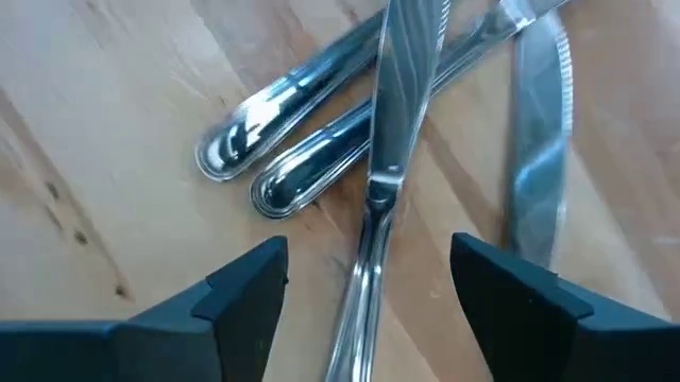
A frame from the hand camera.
Distance of the loose silverware at (384, 126) from the lens, in centimetres? -> 11.4 centimetres.
how far away is pixel (185, 116) from the camera in this shot
Answer in centimetres. -> 12.7 centimetres.
camera to pixel (63, 184) distance pls
Answer in centimetres. -> 13.4 centimetres.
